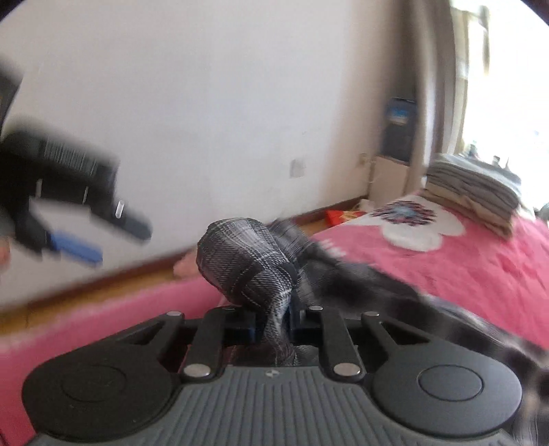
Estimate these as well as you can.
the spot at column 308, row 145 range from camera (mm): 1126
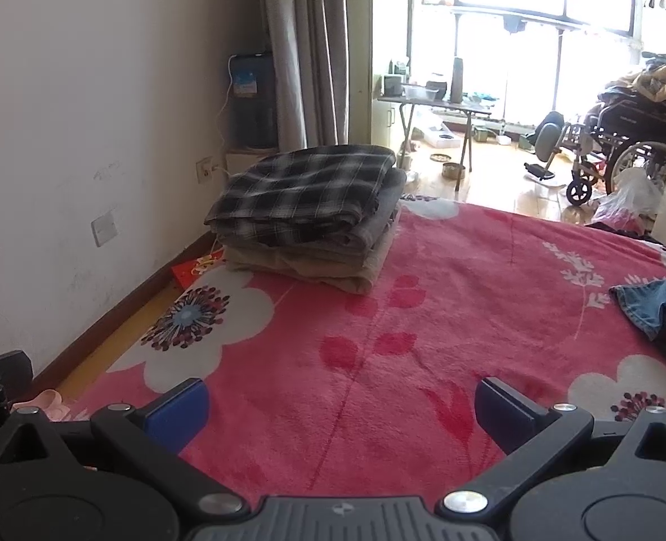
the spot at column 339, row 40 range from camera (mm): 1442
